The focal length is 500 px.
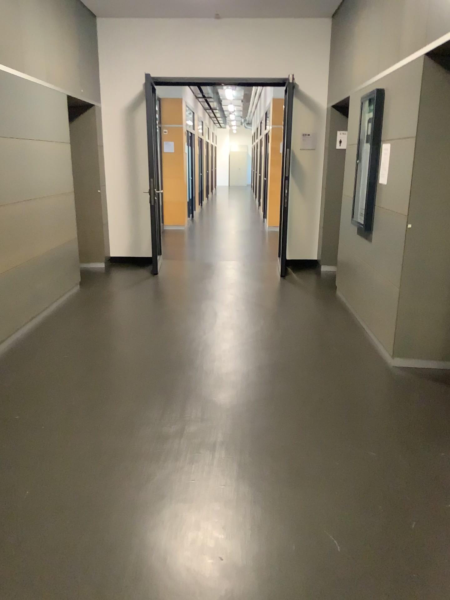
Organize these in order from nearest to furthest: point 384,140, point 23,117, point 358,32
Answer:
point 384,140, point 23,117, point 358,32

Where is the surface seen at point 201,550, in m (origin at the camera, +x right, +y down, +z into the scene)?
(-0.09, 0.97, 1.91)

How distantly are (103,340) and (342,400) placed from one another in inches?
79.9

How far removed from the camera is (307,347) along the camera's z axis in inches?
157

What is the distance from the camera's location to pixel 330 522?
207 centimetres

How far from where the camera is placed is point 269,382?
3367 mm

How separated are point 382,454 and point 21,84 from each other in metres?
3.86

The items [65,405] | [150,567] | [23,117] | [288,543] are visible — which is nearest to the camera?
[150,567]

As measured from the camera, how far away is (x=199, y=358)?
3.75 meters

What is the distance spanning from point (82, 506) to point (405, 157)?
287 centimetres

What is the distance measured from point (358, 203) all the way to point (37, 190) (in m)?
2.87

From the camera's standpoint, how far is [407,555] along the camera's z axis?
190 cm

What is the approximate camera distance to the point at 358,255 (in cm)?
448

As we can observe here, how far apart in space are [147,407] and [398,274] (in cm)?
191

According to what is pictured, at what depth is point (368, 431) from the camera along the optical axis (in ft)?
9.04

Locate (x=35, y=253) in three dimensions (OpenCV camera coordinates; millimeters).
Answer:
(-1691, -400, 4422)

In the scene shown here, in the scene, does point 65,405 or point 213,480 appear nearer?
point 213,480

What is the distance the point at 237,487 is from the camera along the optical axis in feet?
7.49

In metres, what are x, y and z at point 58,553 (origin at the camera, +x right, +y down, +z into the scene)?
(-0.64, 0.97, 1.90)

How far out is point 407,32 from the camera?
128 inches

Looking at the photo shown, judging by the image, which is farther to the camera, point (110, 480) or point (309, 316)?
point (309, 316)

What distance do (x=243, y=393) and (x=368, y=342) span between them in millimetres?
1395

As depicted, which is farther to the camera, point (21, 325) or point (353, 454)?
point (21, 325)
